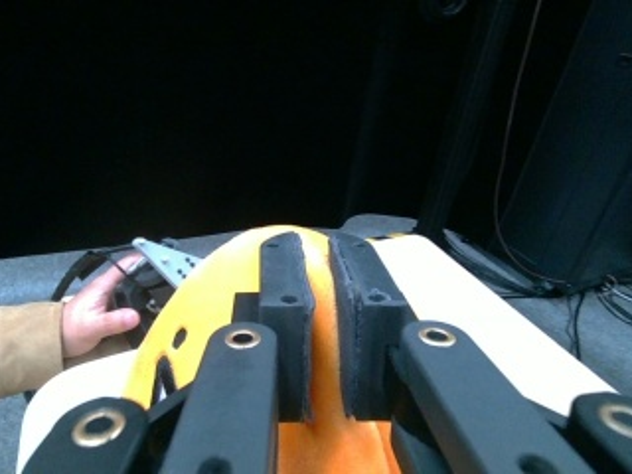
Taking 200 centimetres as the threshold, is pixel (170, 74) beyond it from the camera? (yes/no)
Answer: No
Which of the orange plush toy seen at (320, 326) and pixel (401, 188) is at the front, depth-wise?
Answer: The orange plush toy seen at (320, 326)
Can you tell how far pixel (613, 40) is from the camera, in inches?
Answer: 52.4 inches
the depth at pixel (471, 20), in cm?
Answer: 152.2 centimetres
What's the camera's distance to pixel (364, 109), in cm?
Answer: 153.9 centimetres
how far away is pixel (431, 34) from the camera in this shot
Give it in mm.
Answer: 1486 millimetres
